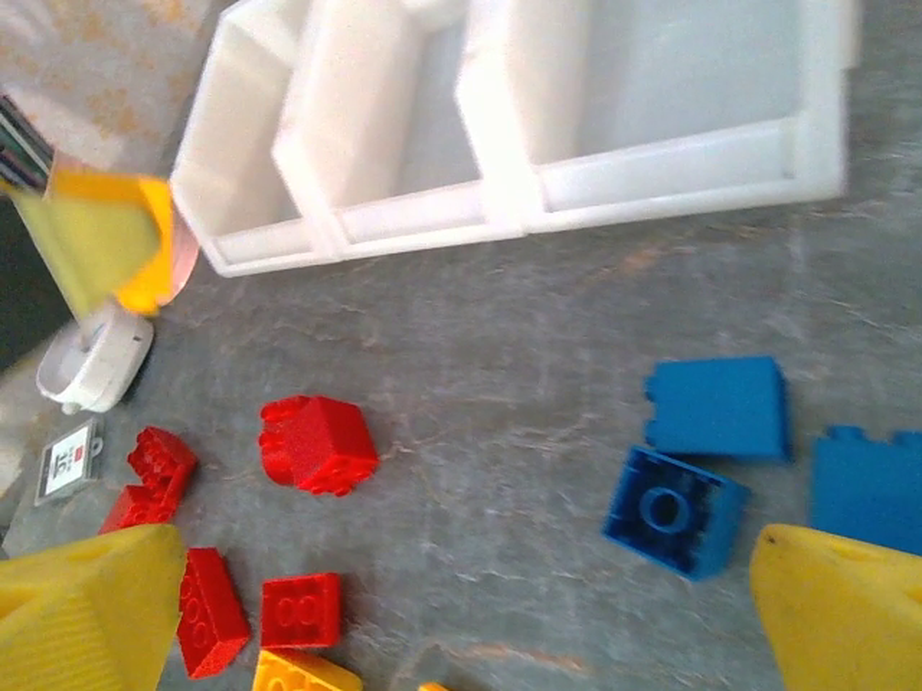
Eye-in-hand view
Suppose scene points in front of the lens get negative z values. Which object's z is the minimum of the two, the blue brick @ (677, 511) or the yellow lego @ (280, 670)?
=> the yellow lego
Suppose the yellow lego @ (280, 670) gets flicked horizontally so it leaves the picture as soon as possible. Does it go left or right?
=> left
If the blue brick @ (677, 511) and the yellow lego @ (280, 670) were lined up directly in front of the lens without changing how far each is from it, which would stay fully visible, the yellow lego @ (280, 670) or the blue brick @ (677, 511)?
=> the blue brick
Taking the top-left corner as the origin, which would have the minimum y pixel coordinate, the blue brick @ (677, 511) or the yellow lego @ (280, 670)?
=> the blue brick
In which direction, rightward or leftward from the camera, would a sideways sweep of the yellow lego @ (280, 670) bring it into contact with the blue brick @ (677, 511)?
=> rightward
